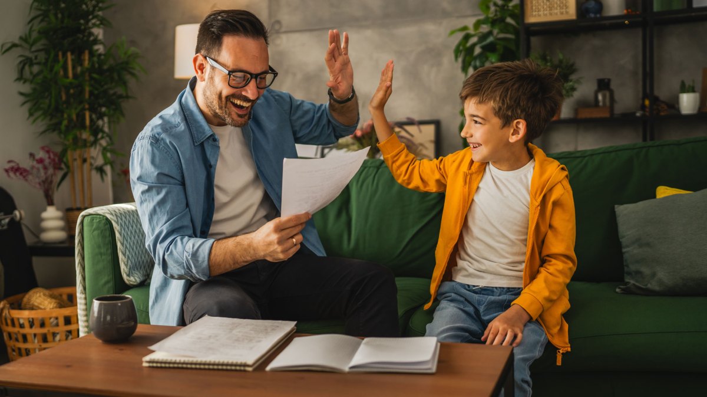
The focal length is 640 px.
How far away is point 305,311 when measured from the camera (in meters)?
1.73

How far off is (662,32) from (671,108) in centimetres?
42

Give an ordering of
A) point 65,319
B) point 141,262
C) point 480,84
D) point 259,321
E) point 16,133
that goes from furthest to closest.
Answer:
1. point 16,133
2. point 65,319
3. point 141,262
4. point 480,84
5. point 259,321

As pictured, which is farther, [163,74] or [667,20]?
[163,74]

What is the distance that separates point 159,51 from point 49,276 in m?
1.59

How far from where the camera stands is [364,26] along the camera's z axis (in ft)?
12.4

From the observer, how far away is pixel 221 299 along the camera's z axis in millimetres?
1493

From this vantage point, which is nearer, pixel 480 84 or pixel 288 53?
pixel 480 84

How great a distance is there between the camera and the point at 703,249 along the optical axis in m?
1.83

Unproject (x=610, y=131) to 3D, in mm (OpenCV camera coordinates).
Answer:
(1410, -368, 3502)

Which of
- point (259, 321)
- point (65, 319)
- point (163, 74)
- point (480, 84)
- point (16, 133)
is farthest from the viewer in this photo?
point (163, 74)

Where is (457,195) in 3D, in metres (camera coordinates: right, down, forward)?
(0.30, -0.01, 1.82)

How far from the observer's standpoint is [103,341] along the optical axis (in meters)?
1.29

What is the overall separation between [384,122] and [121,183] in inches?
108

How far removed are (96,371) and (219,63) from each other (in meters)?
0.87

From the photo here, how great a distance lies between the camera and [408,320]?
1.79 m

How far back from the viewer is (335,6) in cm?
384

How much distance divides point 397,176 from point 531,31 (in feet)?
5.93

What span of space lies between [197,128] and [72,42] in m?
2.10

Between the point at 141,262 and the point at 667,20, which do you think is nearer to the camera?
the point at 141,262

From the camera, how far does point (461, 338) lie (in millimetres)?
1573

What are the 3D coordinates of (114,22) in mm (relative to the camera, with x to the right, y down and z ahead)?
(-1590, -1169, 4238)

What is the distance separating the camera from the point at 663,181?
208cm
